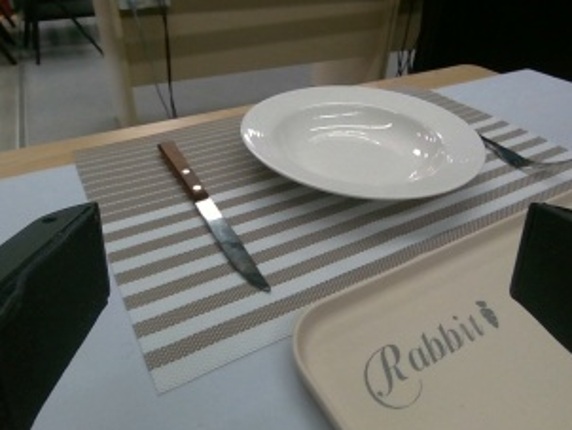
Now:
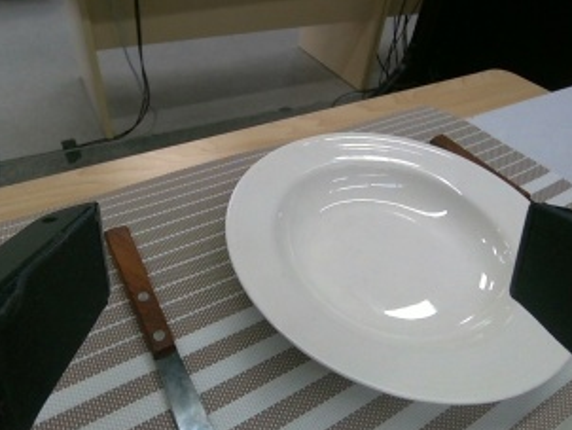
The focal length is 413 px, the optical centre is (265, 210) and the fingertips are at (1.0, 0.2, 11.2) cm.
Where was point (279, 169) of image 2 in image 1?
[277, 106]
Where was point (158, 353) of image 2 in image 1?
[196, 198]
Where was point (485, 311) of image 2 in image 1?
[423, 168]
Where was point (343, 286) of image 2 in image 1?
[326, 170]
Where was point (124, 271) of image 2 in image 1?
[173, 162]
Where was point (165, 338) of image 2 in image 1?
[202, 189]
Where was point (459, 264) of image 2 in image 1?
[407, 153]
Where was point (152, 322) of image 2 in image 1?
[192, 182]
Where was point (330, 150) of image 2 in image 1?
[314, 98]
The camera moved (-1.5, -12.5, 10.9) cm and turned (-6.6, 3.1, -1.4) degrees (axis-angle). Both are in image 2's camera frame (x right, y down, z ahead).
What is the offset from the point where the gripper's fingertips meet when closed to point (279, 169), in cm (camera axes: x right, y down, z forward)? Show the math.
Match in image 1: (277, 106)
Lens distortion: small
Without the rotation = (277, 106) rotated by (6.6, -3.1, 1.4) degrees = (258, 54)
Disparity in y = 54 - 169 = -115 px
Pixels from centre = 54 - 210 = -156 px
Depth = (focal length * move down - pixels from centre * move ahead) / disparity = (413 * (-12.5) - (-156) * 10.9) / (-115) = (-5162.5 - (-1700.4)) / (-115) = -3462.1 / (-115) = 30.1 cm
Right of the camera = (x - centre x) * depth / focal length = (279 - 265) * 30.1 / 413 = 1.0 cm
Down from the camera = (y - centre y) * depth / focal length = (169 - 210) * 30.1 / 413 = -3.0 cm
From the fingertips = (right, down, depth) - fingertips = (1.0, -3.0, 30.1) - (1.0, 0.2, 11.2) = (0.0, -3.2, 18.9) cm
Would the fingertips close on that exact spot? no
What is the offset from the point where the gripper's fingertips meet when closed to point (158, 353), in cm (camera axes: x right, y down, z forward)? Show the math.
Match in image 1: (196, 198)
Lens distortion: small
Without the rotation = (196, 198) rotated by (6.6, -3.1, 1.4) degrees = (173, 148)
Disparity in y = 148 - 353 = -205 px
Pixels from centre = 148 - 210 = -62 px
Depth = (focal length * move down - pixels from centre * move ahead) / disparity = (413 * (-12.5) - (-62) * 10.9) / (-205) = (-5162.5 - (-675.8)) / (-205) = -4486.7 / (-205) = 21.9 cm
Right of the camera = (x - centre x) * depth / focal length = (158 - 265) * 21.9 / 413 = -5.7 cm
Down from the camera = (y - centre y) * depth / focal length = (353 - 210) * 21.9 / 413 = 7.6 cm
From the fingertips = (right, down, depth) - fingertips = (-5.7, 7.6, 21.9) - (1.0, 0.2, 11.2) = (-6.7, 7.4, 10.7) cm
Would the fingertips close on that exact spot? no
